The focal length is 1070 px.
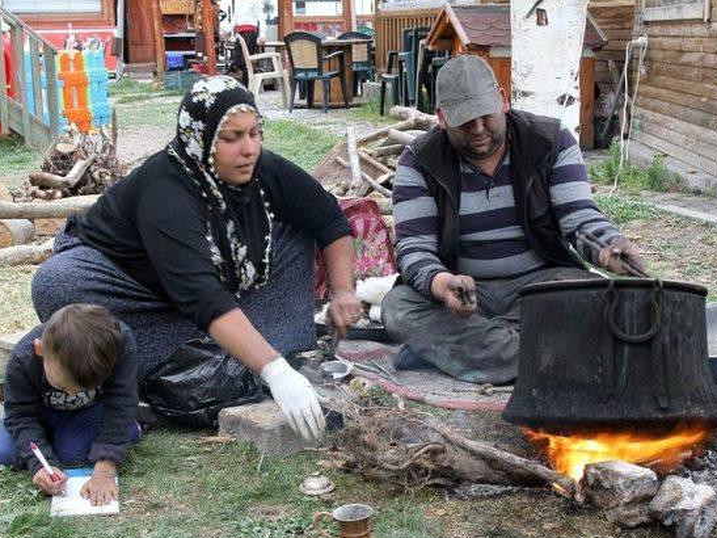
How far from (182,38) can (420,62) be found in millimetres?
14771

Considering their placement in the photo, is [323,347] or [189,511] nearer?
[189,511]

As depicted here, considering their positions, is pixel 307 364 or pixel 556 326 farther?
pixel 307 364

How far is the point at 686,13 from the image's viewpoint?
30.8ft

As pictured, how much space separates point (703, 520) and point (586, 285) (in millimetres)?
737

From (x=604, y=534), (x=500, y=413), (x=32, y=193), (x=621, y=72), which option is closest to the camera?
(x=604, y=534)

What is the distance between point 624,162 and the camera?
34.7 feet

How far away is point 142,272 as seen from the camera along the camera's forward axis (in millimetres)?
4132

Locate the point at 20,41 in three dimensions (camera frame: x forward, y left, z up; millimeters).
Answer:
(13601, 4275, 2875)

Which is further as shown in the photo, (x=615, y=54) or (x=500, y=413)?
(x=615, y=54)

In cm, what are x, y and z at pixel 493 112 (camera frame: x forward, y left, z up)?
(409, -51, 60)

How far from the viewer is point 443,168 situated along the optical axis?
14.3ft

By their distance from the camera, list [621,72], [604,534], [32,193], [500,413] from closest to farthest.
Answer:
1. [604,534]
2. [500,413]
3. [32,193]
4. [621,72]

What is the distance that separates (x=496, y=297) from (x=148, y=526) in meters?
1.88

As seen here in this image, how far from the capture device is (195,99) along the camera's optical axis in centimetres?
382

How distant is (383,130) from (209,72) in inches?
636

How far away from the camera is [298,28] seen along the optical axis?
25677 millimetres

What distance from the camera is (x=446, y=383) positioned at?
4.49 meters

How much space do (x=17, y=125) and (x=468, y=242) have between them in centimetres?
1067

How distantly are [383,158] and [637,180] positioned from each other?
107 inches

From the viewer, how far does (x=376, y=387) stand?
4.33m

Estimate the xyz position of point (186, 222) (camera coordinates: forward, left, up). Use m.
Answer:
(3.75, 0.60, 0.16)

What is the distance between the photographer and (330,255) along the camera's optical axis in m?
4.35
